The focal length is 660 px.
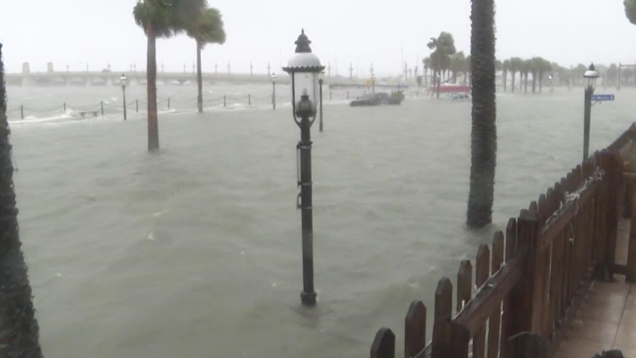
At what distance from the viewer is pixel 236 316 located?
21.7 feet

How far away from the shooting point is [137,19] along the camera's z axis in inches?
892

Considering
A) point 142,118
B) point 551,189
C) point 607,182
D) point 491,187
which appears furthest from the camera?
point 142,118

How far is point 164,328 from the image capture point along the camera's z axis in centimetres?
625

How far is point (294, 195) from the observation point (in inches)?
519

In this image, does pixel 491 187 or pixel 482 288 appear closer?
pixel 482 288

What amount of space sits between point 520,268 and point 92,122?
3795 centimetres

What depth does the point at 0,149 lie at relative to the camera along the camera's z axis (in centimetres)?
304

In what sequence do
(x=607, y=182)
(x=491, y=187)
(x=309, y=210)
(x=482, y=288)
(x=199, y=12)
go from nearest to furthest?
(x=482, y=288)
(x=607, y=182)
(x=309, y=210)
(x=491, y=187)
(x=199, y=12)

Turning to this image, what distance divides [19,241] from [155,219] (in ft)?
24.6

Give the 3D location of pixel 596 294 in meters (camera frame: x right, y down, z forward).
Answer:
(2.28, 0.94, 5.34)

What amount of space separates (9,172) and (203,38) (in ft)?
143

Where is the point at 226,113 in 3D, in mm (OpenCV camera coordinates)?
(-6596, -4766, 47712)

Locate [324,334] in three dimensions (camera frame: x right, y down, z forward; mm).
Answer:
(63, 1461, 6214)

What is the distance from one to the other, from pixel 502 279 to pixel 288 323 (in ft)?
11.9

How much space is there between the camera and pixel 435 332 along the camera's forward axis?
2342 millimetres

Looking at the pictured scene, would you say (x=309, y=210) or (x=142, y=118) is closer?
(x=309, y=210)

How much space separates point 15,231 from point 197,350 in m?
2.85

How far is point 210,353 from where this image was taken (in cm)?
573

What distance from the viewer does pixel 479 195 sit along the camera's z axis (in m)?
9.53

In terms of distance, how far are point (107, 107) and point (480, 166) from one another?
2271 inches

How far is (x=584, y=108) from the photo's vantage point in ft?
44.6

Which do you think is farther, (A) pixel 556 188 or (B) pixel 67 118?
(B) pixel 67 118
